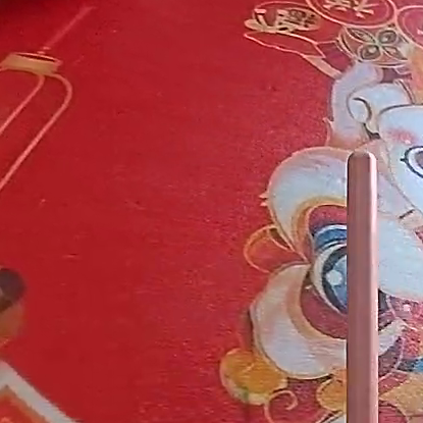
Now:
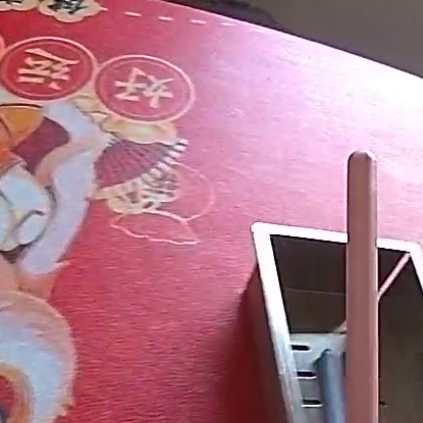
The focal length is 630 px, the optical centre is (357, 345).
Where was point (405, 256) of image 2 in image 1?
out of view
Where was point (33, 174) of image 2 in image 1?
out of view
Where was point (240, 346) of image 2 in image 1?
out of view
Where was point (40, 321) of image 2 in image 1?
out of view
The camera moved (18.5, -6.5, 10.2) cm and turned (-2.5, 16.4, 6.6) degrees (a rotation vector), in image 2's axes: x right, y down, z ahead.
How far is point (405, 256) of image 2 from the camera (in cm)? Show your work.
Match in image 1: out of view, so can't triangulate
Estimated depth ≈ 34.3 cm
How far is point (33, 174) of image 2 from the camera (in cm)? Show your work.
Match in image 1: out of view, so can't triangulate
Estimated depth ≈ 31.1 cm
